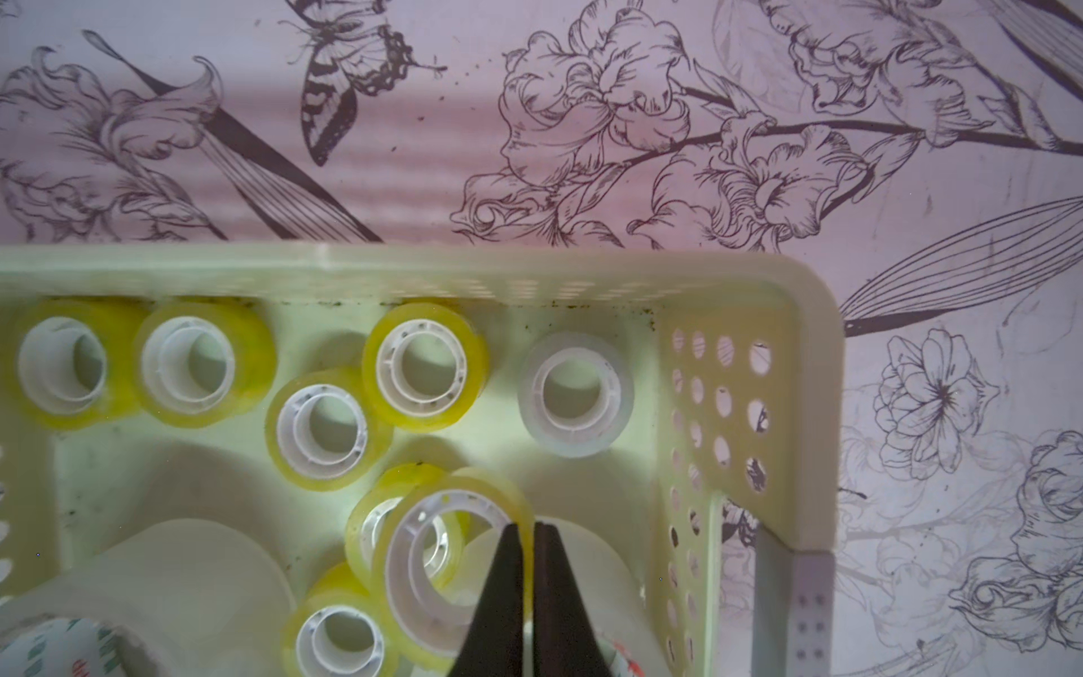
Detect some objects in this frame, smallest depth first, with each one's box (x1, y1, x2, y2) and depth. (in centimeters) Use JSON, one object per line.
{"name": "plastic basket", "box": [0, 244, 843, 677], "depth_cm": 11.3}
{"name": "large white tape roll", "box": [0, 519, 294, 677], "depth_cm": 14.5}
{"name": "clear tape roll", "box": [518, 332, 634, 458], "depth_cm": 16.3}

